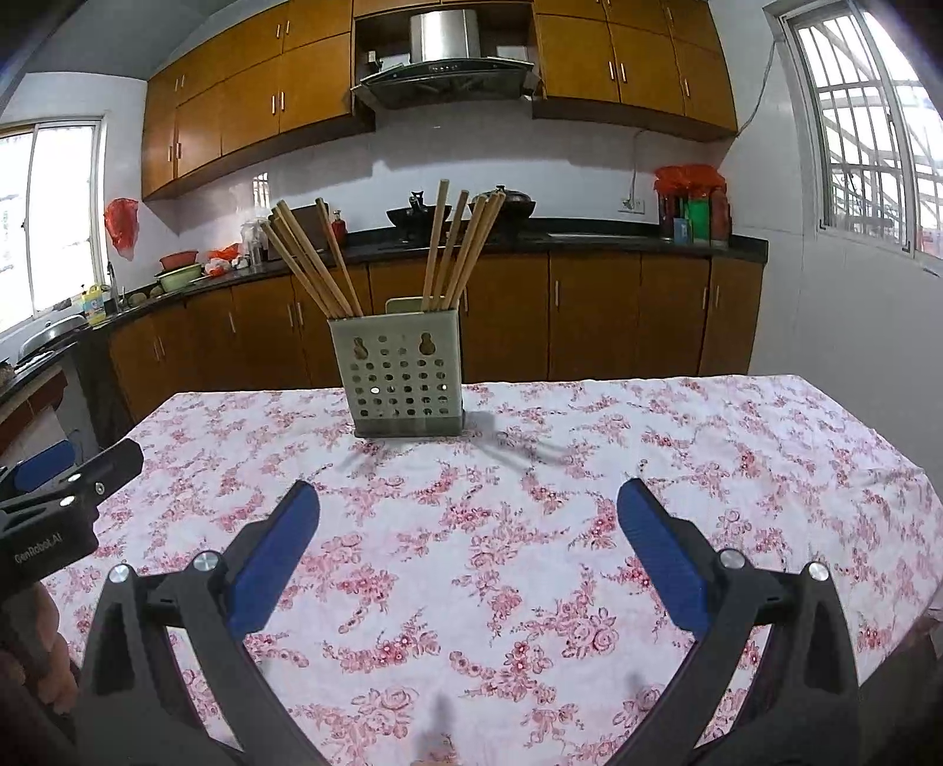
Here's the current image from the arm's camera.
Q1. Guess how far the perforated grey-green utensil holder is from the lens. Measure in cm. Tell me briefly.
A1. Around 35.7 cm.

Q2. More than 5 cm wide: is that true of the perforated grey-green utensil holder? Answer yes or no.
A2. Yes

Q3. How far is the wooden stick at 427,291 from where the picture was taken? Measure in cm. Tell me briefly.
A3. About 31.7 cm from the camera.

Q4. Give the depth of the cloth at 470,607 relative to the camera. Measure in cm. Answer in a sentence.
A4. I'd say 20.4 cm.

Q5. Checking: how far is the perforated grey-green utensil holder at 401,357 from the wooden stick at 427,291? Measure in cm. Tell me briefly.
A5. approx 7.6 cm

